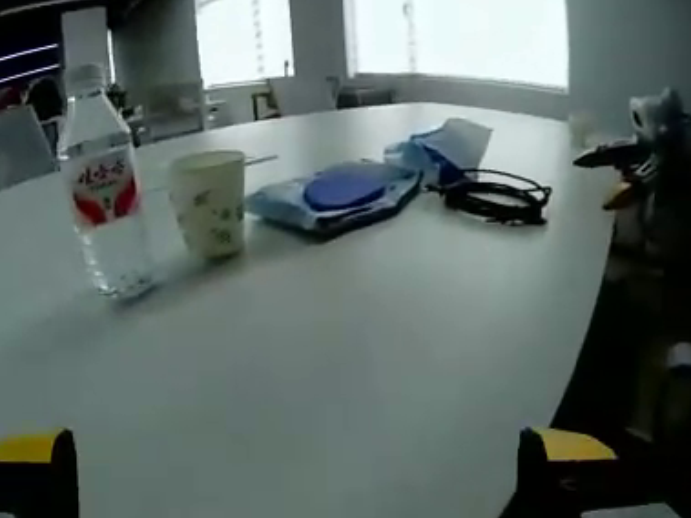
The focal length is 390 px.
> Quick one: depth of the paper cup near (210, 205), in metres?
0.30 metres
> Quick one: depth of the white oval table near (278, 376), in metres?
0.20 metres
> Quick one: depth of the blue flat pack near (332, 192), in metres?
0.43 metres
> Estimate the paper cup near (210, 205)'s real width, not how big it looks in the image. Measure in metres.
0.06 metres
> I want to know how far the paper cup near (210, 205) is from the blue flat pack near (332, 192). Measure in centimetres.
17 centimetres
